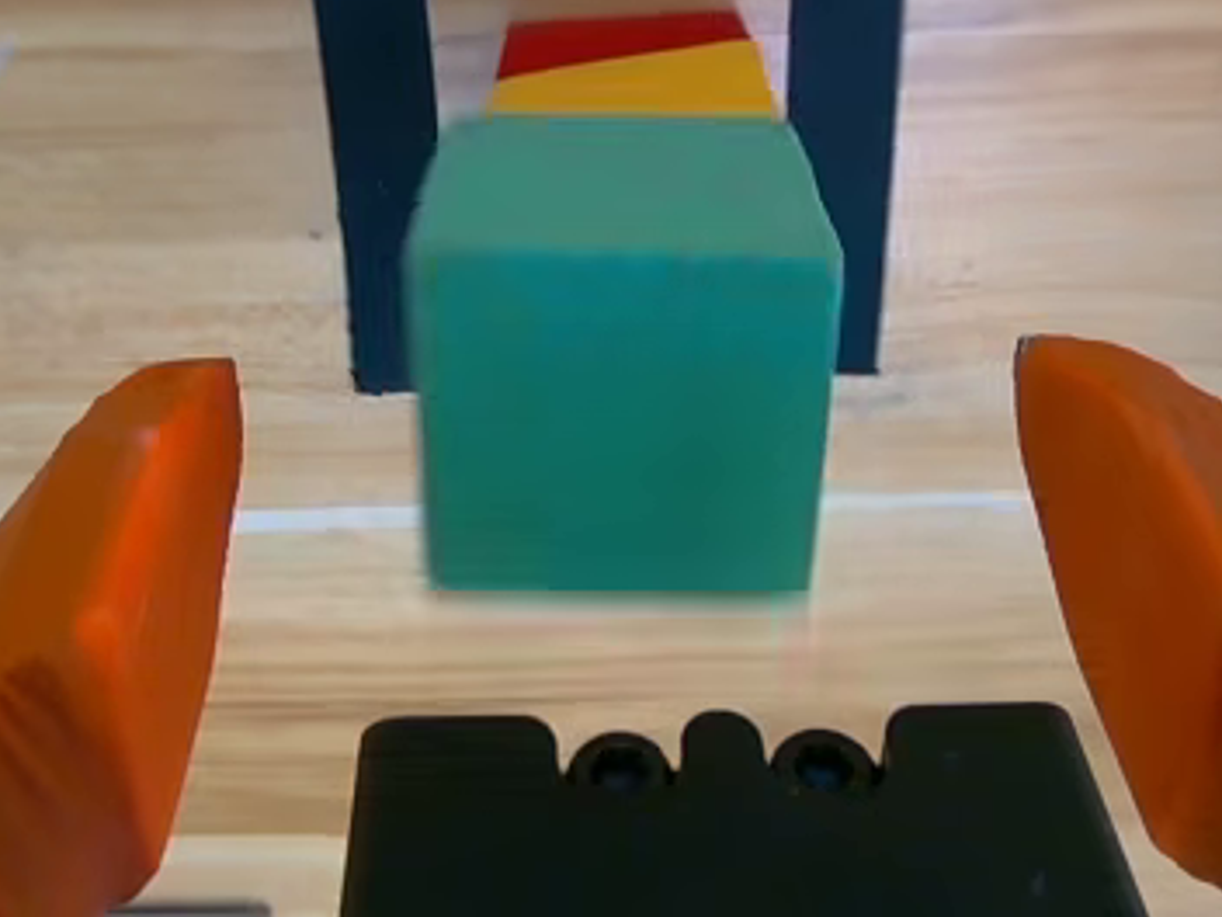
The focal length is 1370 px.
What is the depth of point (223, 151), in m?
0.25
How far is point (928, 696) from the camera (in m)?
0.30
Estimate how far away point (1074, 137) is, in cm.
24.4
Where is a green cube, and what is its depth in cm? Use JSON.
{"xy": [623, 276], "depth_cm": 12.6}
